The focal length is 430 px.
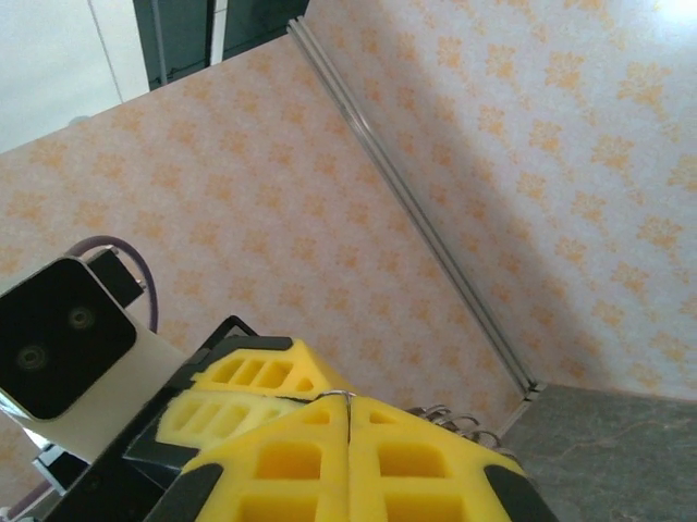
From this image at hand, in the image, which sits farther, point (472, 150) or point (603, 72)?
point (472, 150)

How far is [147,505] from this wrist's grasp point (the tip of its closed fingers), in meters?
0.094

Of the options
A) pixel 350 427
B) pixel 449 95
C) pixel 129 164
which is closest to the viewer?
pixel 350 427

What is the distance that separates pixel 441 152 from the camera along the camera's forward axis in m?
0.796

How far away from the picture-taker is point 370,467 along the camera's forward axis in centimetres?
6.3

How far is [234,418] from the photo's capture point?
120 millimetres

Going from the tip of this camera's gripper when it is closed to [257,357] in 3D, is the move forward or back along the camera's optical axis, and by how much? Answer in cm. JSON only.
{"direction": "forward", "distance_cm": 5.0}

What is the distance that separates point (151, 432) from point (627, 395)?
0.830m

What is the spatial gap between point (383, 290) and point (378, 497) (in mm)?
836

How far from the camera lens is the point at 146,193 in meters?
0.757

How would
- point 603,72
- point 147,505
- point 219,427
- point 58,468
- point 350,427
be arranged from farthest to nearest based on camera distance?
point 603,72 > point 58,468 > point 147,505 > point 219,427 > point 350,427

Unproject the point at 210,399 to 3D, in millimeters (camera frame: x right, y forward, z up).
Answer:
(-44, 131, -44)

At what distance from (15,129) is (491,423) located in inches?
111.65

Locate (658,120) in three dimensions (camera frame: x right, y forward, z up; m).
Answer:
(0.350, 0.483, 0.157)

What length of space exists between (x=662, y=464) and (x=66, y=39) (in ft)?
8.727

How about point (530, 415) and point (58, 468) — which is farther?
point (530, 415)

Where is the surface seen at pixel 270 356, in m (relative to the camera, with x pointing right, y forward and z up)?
(-0.027, 0.140, -0.033)

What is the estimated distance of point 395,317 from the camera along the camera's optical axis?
2.920ft

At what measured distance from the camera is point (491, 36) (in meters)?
0.586

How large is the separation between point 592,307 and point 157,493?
2.416ft

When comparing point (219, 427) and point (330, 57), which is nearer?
point (219, 427)

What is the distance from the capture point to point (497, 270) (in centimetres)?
85.6

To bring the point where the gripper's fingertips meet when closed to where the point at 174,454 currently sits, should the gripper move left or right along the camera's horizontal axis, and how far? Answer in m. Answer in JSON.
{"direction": "left", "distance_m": 0.050}

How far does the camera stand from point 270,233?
0.825 metres

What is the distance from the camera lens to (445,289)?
0.942m

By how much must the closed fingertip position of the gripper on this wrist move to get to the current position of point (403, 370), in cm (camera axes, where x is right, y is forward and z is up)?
(10.4, 78.5, -19.8)

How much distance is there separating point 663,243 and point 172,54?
3069mm
